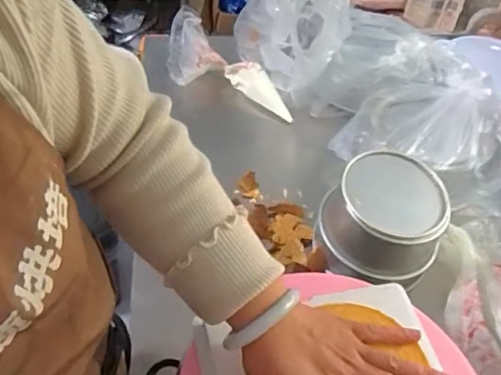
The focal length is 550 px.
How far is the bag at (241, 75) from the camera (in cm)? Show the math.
Opposite edges: (172, 23), (291, 122)
Physical size: about 27.7 cm
Size in pixels = sqrt((291 - 172)^2 + (122 - 23)^2) = 155 px
Depth = focal length * physical size / size in pixels = 550 * 27.7 / 155 = 98.3 cm
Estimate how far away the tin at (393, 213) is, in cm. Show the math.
Opposite edges: (320, 213), (450, 213)
Physical size: about 17.0 cm
Size in pixels = 450 - 320 = 130 px
Depth = focal length * physical size / size in pixels = 550 * 17.0 / 130 = 71.9 cm
